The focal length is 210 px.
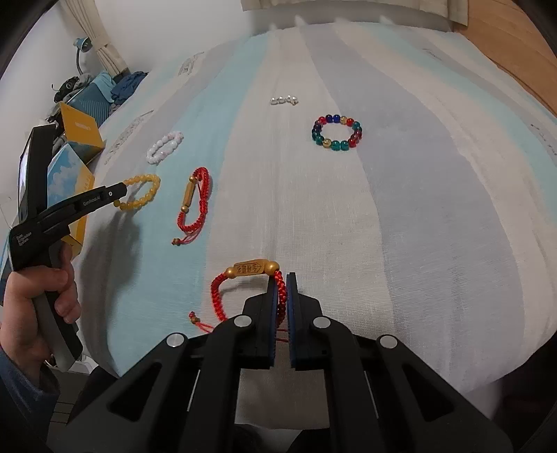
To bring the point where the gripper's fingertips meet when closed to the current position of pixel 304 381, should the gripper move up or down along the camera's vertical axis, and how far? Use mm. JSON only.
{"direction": "down", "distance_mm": 65}

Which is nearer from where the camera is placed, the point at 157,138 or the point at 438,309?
the point at 438,309

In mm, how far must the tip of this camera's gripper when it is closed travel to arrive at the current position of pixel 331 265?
42

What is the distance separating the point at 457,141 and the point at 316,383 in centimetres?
30.6

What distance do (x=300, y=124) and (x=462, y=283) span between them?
24.7cm

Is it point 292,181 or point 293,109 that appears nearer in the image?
point 292,181

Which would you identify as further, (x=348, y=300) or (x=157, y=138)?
(x=157, y=138)

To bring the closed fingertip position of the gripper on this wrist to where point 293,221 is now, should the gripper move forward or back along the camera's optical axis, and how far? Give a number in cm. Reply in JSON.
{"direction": "forward", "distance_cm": 4.9}

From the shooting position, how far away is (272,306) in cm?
8.8

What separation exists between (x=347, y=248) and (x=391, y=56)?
618mm

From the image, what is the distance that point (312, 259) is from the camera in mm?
158

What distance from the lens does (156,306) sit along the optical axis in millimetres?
161

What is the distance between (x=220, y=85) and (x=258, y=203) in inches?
17.33

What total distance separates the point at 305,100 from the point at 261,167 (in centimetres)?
16.1

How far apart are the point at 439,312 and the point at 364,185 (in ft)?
0.42

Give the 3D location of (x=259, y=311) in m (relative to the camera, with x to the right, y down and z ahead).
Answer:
(-0.010, 0.035, 0.083)

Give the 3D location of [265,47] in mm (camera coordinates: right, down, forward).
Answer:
(-71, -684, 608)

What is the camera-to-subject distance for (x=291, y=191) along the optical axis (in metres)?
0.20

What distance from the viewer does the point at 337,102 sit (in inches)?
10.66

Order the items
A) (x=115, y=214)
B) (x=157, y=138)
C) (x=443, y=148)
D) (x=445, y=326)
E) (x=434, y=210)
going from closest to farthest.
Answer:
1. (x=445, y=326)
2. (x=434, y=210)
3. (x=443, y=148)
4. (x=115, y=214)
5. (x=157, y=138)

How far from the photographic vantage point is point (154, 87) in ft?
2.25

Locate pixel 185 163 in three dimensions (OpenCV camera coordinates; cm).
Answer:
(-13.3, -8.5, 25.8)

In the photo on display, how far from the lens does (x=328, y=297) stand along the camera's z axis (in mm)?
141

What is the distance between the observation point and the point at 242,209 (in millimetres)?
195

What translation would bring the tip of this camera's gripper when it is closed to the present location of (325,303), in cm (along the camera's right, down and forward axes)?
(2.7, 1.6, 1.1)

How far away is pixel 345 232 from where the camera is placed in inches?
6.47

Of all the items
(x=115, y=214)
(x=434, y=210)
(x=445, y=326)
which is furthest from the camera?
(x=115, y=214)
